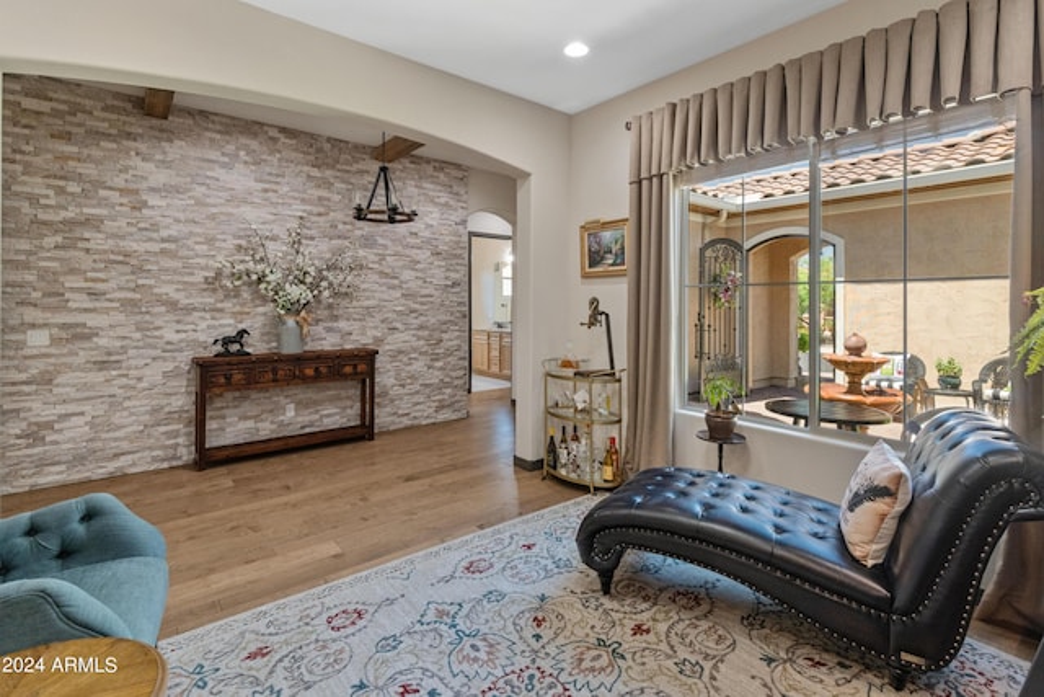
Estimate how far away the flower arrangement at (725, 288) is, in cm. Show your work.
Edge pixels: (727, 269), (727, 306)
Real size ~ 25.3 cm
Apparent size = 306 - 269 = 37 px
Focal length ~ 510 px
Depth = focal length * real size / apparent size = 510 * 25.3 / 37 = 348.7 cm
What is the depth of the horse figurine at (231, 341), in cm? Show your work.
Edge pixels: (213, 341), (246, 341)
Real size ~ 30.2 cm
Apparent size = 246 - 213 = 33 px
Depth = focal length * real size / apparent size = 510 * 30.2 / 33 = 466.7 cm
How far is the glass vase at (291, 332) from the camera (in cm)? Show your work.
Edge pixels: (291, 316), (291, 353)
Real size ~ 35.2 cm
Apparent size = 353 - 316 = 37 px
Depth = focal length * real size / apparent size = 510 * 35.2 / 37 = 485.2 cm
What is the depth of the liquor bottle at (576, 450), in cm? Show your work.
Edge pixels: (575, 424), (575, 475)
Real size ~ 39.3 cm
Apparent size = 475 - 424 = 51 px
Depth = focal length * real size / apparent size = 510 * 39.3 / 51 = 393.0 cm
